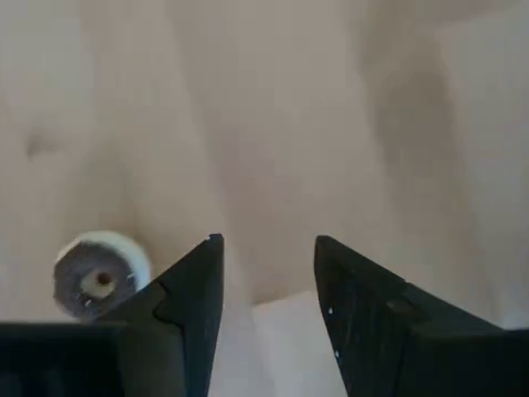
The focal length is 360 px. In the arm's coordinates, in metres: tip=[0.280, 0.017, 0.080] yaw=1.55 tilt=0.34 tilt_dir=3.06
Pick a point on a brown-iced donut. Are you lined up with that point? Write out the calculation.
Brown-iced donut: pixel (101, 277)
Going straight down, the gripper lands at: (252, 226)
Offset right in the picture ~ -0.079 m
Offset up in the picture ~ -0.025 m
Picture right, in the arm's axes = (cos(yaw), sin(yaw)) = (cos(1.55), sin(1.55)) = (0.021, 1.000)
Picture up, in the arm's axes = (-sin(yaw), cos(yaw)) = (-1.000, 0.021)
Move = offset right * picture right + offset up * picture up = -0.079 * (0.021, 1.000) + (-0.025) * (-1.000, 0.021) = (0.023, -0.080) m
Target = tip + move = (0.280, 0.017) + (0.023, -0.080) = (0.303, -0.063) m
Length of the move = sqrt(0.023**2 + (-0.080)**2) = 0.083 m
Lined up (within 0.02 m)? 0.083 >= 0.02, so no
